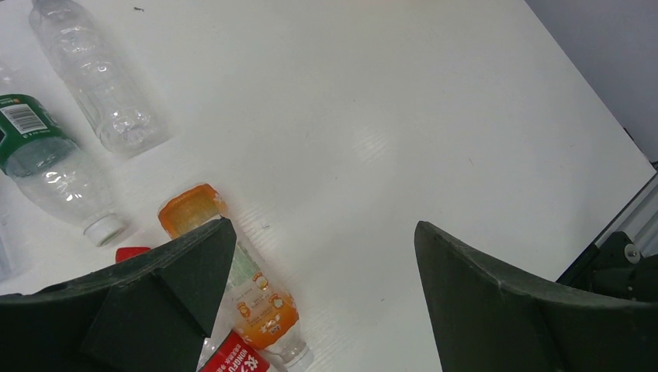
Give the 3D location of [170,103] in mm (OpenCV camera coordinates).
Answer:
(-201, -106, 411)

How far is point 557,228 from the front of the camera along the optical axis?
0.505 meters

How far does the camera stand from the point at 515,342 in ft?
0.216

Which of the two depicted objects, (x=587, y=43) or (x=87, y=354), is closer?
(x=87, y=354)

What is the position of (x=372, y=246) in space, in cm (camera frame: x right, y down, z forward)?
(5.0, 7.2, 43.2)

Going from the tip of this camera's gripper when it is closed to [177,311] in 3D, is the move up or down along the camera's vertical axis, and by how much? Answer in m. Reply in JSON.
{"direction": "down", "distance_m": 0.019}

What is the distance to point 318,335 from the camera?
0.393 metres

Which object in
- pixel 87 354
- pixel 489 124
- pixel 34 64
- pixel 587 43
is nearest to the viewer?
pixel 87 354

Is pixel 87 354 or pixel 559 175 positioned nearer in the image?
pixel 87 354

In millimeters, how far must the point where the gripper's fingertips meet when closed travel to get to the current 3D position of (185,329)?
67

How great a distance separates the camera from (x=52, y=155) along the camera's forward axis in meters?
0.335

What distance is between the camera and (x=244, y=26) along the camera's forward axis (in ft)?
1.497

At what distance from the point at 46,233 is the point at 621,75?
87.1 cm

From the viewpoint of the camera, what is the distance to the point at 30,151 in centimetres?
31.8

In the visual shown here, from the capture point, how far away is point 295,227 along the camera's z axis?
1.358ft

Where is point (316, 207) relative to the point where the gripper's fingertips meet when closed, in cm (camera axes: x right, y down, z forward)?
(-1.6, 0.5, 27.6)

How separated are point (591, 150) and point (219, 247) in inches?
25.29

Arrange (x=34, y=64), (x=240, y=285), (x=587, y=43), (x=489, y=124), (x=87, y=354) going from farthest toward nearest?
(x=587, y=43)
(x=489, y=124)
(x=34, y=64)
(x=240, y=285)
(x=87, y=354)

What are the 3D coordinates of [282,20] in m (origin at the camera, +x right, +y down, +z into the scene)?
(-0.073, -0.239, 0.472)

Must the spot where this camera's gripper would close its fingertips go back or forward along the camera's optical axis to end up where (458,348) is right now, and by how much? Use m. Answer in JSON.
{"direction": "back", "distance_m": 0.053}

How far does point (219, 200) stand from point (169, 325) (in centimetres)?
27.4

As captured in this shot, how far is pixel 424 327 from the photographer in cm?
42.5

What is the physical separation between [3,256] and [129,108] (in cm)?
19.3

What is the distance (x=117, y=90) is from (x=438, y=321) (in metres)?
0.388

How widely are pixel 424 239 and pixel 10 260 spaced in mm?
423

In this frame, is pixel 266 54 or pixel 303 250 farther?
pixel 266 54

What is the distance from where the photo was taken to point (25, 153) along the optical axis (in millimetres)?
317
